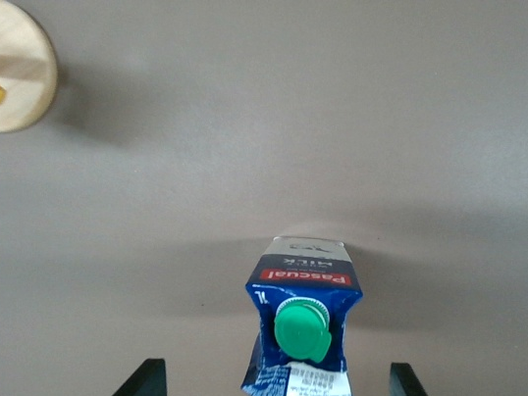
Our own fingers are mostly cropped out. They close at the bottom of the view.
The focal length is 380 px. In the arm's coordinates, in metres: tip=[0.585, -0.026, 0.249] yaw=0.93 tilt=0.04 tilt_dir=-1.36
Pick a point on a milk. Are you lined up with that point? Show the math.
Milk: pixel (305, 320)
Going straight down, the gripper lands at: (285, 341)
Error right in the picture ≈ 0.012 m
Error up in the picture ≈ 0.013 m
Picture right, in the arm's axes = (cos(yaw), sin(yaw)) = (cos(0.93), sin(0.93)) = (0.598, 0.802)
Picture up, in the arm's axes = (-sin(yaw), cos(yaw)) = (-0.802, 0.598)
Move = error right × picture right + error up × picture up = 0.012 × (0.598, 0.802) + 0.013 × (-0.802, 0.598) = (-0.003, 0.017) m
Target = tip + move = (0.585, -0.026) + (-0.003, 0.017) = (0.582, -0.009) m
Distance to move = √((-0.003)² + 0.017²) = 0.017 m
Lined up (within 0.02 m)? 0.017 < 0.02, so yes
